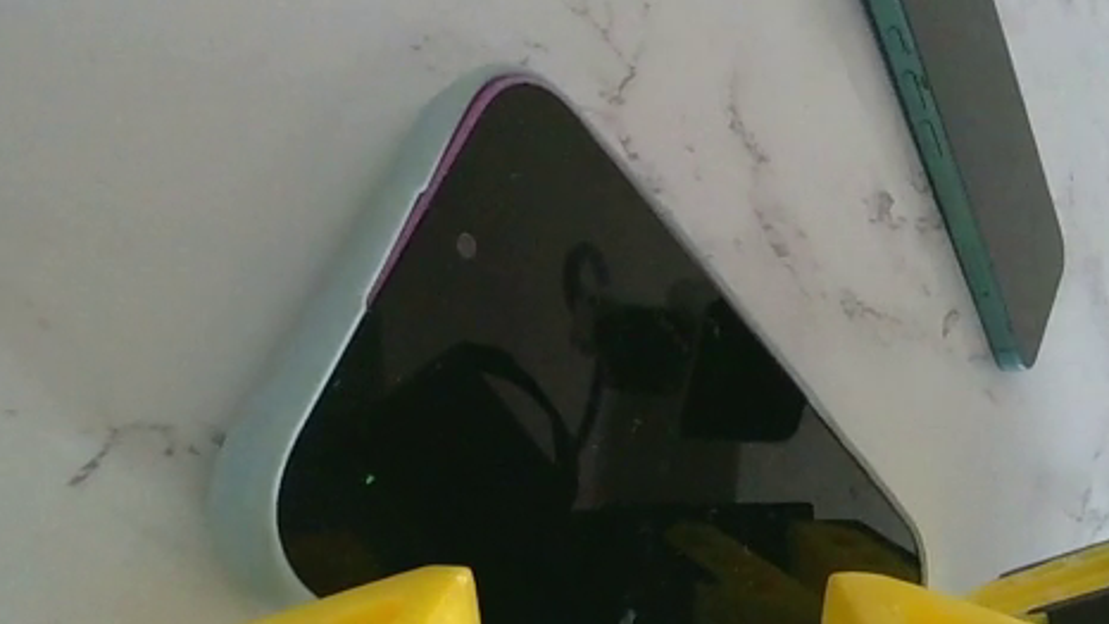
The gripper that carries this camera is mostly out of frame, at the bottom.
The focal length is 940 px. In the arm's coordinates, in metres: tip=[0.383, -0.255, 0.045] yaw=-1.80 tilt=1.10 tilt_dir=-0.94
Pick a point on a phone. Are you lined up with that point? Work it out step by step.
Phone: pixel (577, 406)
Spot straight below the gripper: (487, 607)
Gap right in the picture ~ 0.014 m
Gap up in the picture ~ 0.026 m
Picture right, in the arm's axes = (cos(yaw), sin(yaw)) = (cos(-1.80), sin(-1.80)) = (-0.227, -0.974)
Picture up, in the arm's axes = (-sin(yaw), cos(yaw)) = (0.974, -0.227)
Move = gap right * picture right + gap up * picture up = 0.014 * (-0.227, -0.974) + 0.026 * (0.974, -0.227) = (0.022, -0.020) m
Target = tip + move = (0.383, -0.255) + (0.022, -0.020) = (0.405, -0.275) m
Length of the move = sqrt(0.022**2 + (-0.020)**2) = 0.030 m
Lined up (within 0.02 m)? 0.030 >= 0.02, so no
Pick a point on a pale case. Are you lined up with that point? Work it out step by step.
Pale case: pixel (248, 477)
Spot straight below the gripper: (487, 607)
Gap right in the picture ~ -0.028 m
Gap up in the picture ~ 0.014 m
Picture right, in the arm's axes = (cos(yaw), sin(yaw)) = (cos(-1.80), sin(-1.80)) = (-0.227, -0.974)
Picture up, in the arm's axes = (-sin(yaw), cos(yaw)) = (0.974, -0.227)
Move = gap right * picture right + gap up * picture up = -0.028 * (-0.227, -0.974) + 0.014 * (0.974, -0.227) = (0.020, 0.024) m
Target = tip + move = (0.383, -0.255) + (0.020, 0.024) = (0.403, -0.231) m
Length of the move = sqrt(0.020**2 + 0.024**2) = 0.031 m
Lined up (within 0.02 m)? 0.031 >= 0.02, so no
